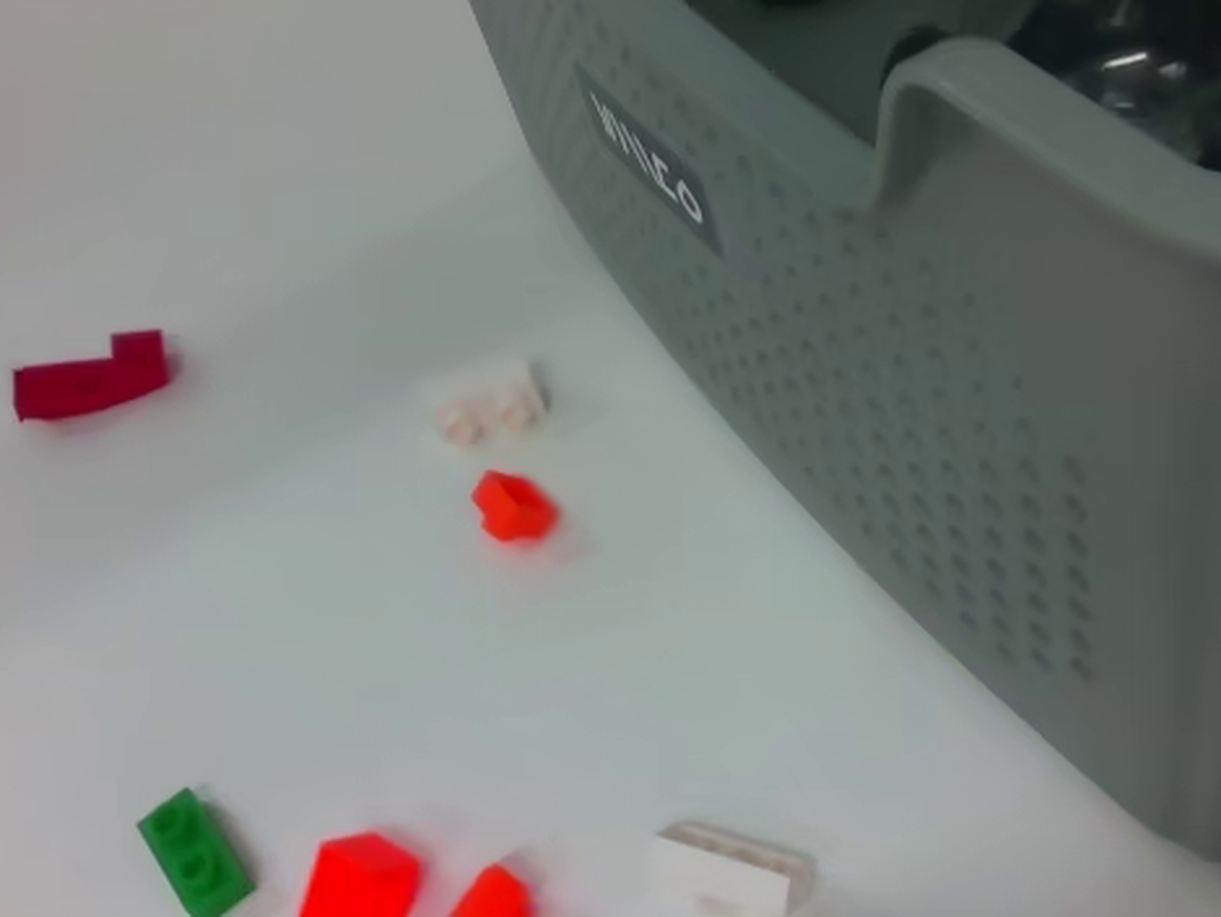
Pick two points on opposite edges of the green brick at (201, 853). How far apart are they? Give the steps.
Real size ≈ 1.6 cm
Endpoints: (167, 877), (225, 838)
Size in pixels = √((225 − 167)² + (877 − 838)²) = 70 px
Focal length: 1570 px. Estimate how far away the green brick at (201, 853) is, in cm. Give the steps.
Depth = focal length × real size / size in pixels = 1570 × 1.6 / 70 = 35.9 cm
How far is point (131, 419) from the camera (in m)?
0.49
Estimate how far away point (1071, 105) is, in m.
0.18
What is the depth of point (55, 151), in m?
0.58
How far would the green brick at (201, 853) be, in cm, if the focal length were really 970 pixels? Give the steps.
Depth = focal length × real size / size in pixels = 970 × 1.6 / 70 = 22.2 cm
